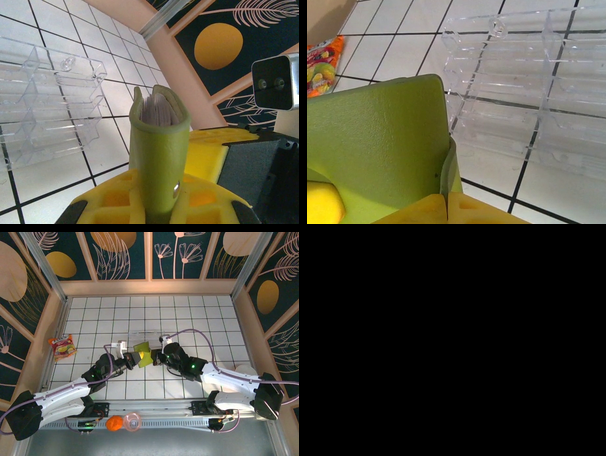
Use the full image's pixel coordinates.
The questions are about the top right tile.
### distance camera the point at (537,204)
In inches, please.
9.6

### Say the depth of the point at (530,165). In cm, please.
26.2

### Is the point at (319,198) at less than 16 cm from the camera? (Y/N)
Y

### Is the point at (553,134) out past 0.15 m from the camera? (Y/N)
Y

